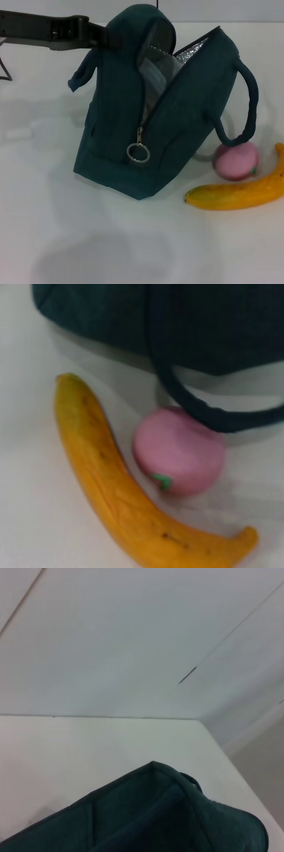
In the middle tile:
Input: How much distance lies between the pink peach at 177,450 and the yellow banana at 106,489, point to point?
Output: approximately 2.5 inches
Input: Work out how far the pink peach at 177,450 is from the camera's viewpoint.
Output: approximately 11.2 inches
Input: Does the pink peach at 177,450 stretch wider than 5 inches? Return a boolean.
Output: false
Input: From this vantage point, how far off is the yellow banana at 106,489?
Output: approximately 11.1 inches
